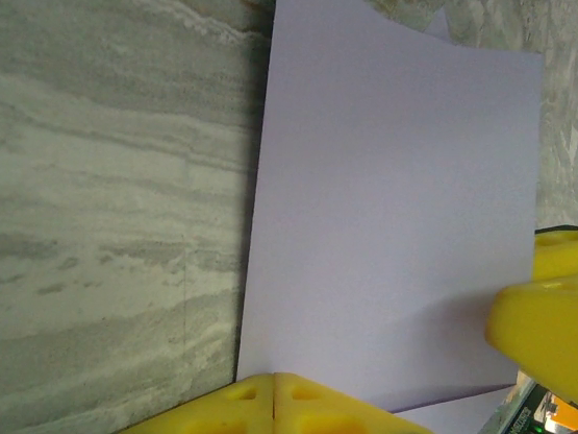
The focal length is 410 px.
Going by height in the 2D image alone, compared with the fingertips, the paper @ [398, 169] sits higher.
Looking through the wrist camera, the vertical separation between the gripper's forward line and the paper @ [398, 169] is 4 cm up.
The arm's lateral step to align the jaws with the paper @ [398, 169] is 3 cm to the right.
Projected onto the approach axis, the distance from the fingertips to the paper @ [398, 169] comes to 3 cm.
